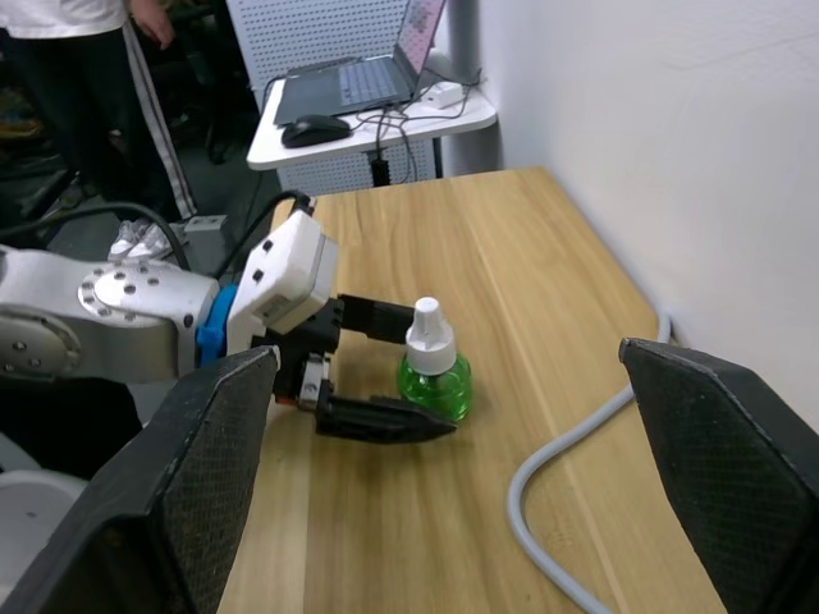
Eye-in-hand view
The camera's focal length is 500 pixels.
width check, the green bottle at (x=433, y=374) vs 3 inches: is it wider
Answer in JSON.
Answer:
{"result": false}
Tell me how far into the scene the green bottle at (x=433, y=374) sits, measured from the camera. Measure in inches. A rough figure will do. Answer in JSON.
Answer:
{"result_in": 11}
